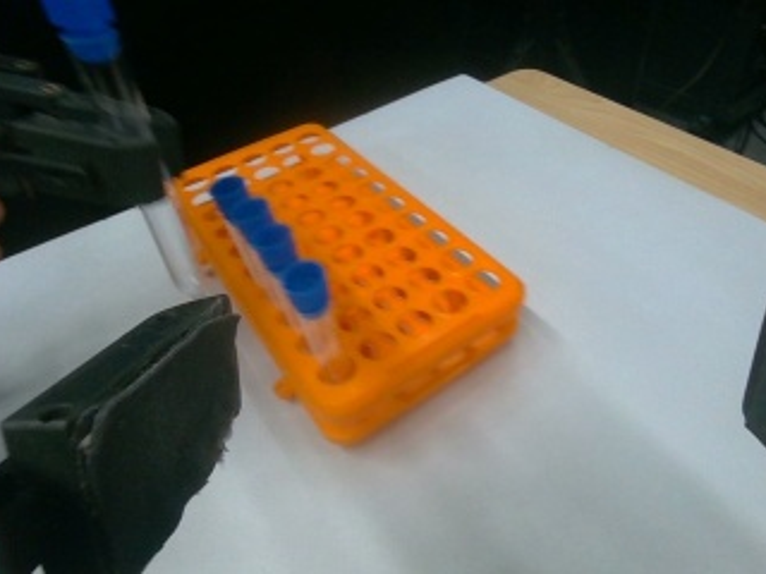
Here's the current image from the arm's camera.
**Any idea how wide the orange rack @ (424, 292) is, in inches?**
4.9 in

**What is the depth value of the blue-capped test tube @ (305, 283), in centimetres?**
18.7 cm

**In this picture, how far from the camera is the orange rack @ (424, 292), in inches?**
10.8 in

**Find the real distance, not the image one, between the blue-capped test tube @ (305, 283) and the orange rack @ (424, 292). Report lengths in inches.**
3.8 in

